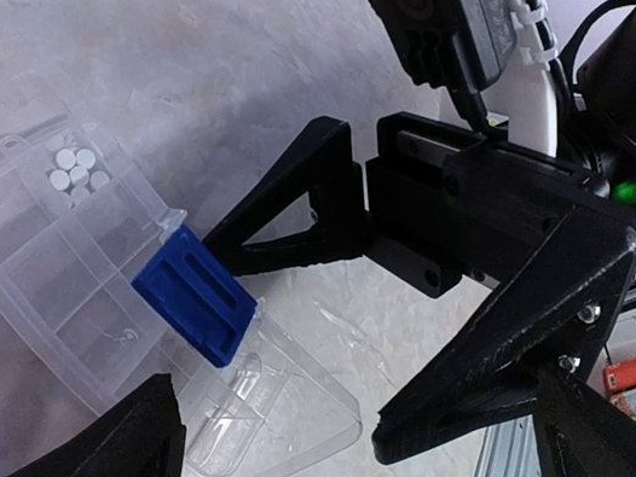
aim check on the blue latch at (183,283), tolerance 2 cm
Write 1 for yes and 0 for no.
Answer:
0
From the fingertips, how far forward (along the gripper axis) is the blue latch at (183,283)?
Answer:
3 cm.
